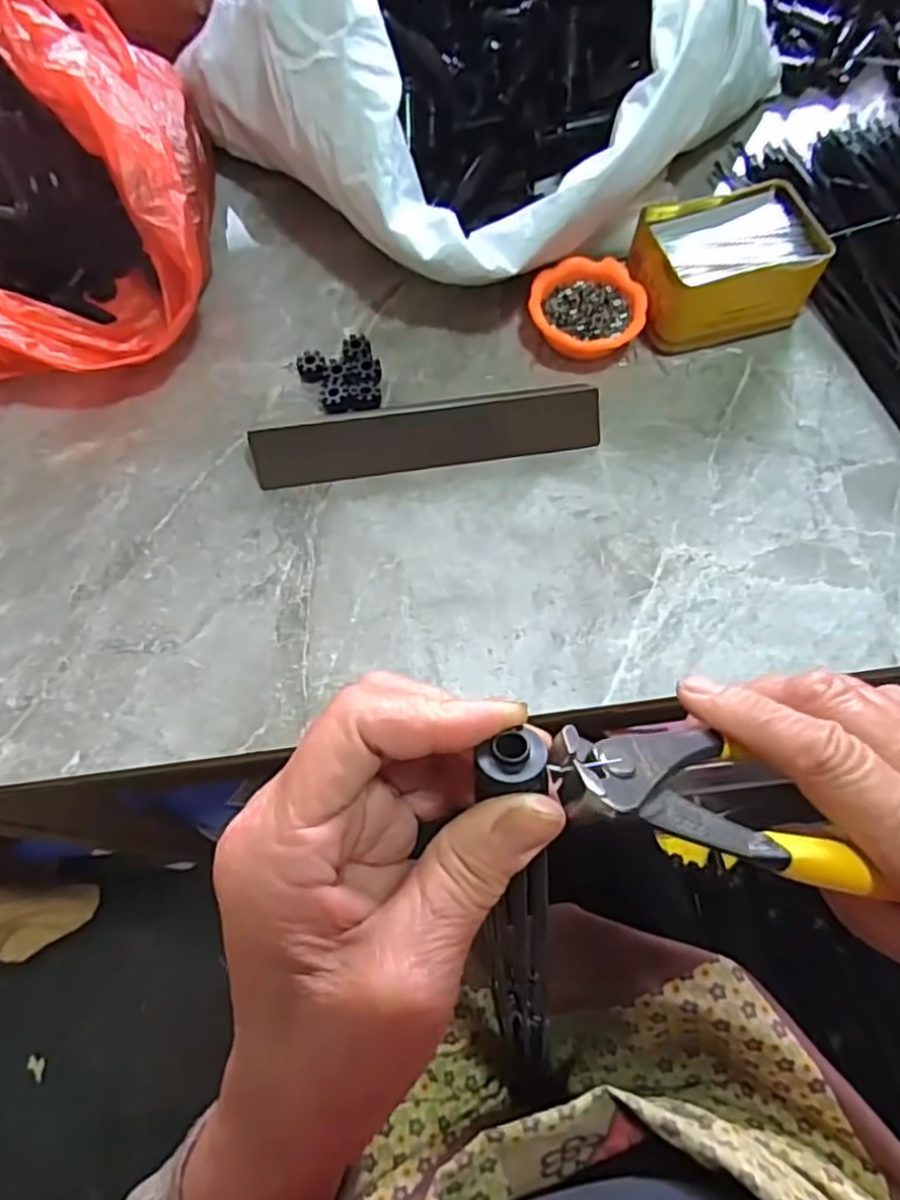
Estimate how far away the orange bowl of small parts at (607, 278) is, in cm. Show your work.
Opposite edges: (527, 308), (647, 308)
True span ≈ 8.1 cm
Span in the image = 647 - 527 = 120 px
Focal length ≈ 710 px
Distance = focal length × true span / span in the image = 710 × 8.1 / 120 = 47.9 cm
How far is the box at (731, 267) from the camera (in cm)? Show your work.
Opposite edges: (635, 280), (830, 237)
True span ≈ 13.6 cm
Span in the image = √((830 - 635)² + (280 - 237)²) = 200 px
Distance = focal length × true span / span in the image = 710 × 13.6 / 200 = 48.3 cm
